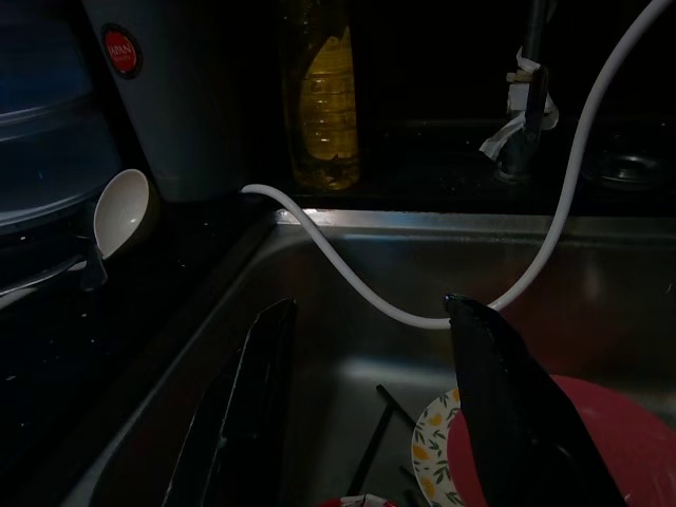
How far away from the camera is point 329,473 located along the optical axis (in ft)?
1.400

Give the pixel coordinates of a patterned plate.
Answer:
(432, 440)

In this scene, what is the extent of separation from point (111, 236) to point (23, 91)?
7.70 inches

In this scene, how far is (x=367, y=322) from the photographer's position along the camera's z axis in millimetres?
496

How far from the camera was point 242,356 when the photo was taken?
8.1 cm

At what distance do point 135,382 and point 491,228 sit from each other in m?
0.333

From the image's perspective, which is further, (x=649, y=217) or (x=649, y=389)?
(x=649, y=389)

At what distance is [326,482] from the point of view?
41.9 centimetres

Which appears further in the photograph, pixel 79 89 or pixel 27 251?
pixel 79 89

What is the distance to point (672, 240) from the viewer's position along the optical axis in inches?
14.93

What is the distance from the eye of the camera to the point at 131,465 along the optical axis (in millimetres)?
262

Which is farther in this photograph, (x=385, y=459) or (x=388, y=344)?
(x=388, y=344)

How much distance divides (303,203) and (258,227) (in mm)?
57

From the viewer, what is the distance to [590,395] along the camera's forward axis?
0.445 metres

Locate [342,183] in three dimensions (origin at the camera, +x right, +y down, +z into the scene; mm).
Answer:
(7, -68, 474)

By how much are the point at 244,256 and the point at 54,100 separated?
0.268m

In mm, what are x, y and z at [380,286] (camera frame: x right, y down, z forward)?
(47, 45, 461)

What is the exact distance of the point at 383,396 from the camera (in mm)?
493
